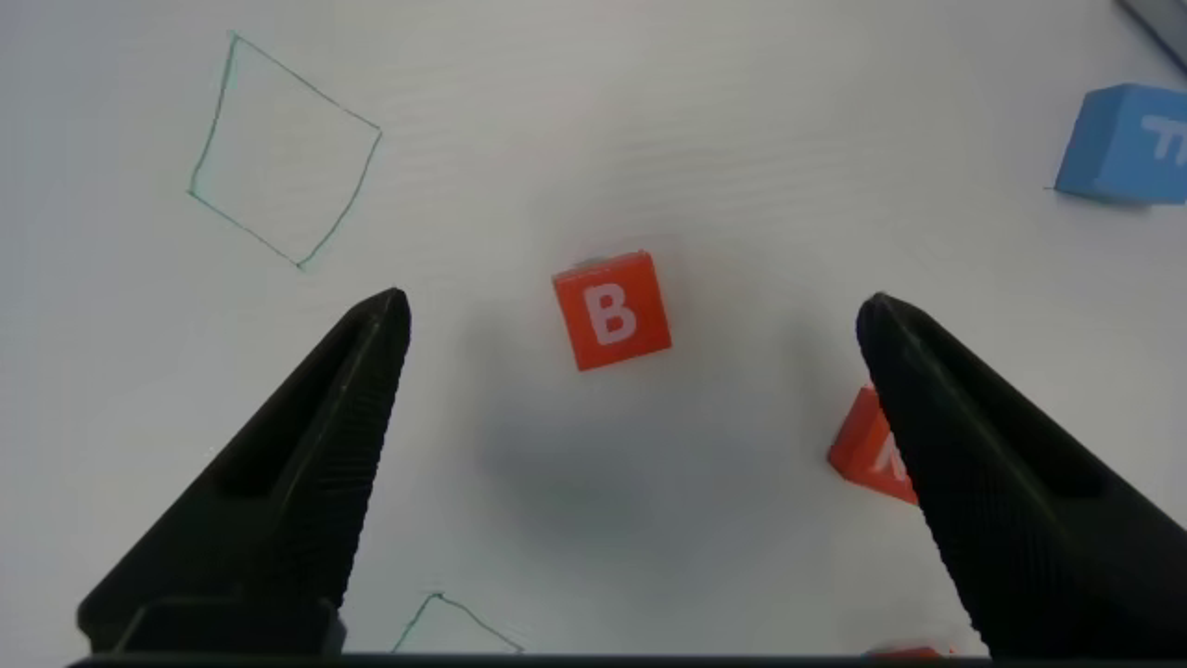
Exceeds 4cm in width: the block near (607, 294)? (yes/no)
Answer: no
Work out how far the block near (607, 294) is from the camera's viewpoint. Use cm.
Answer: roughly 17.4cm
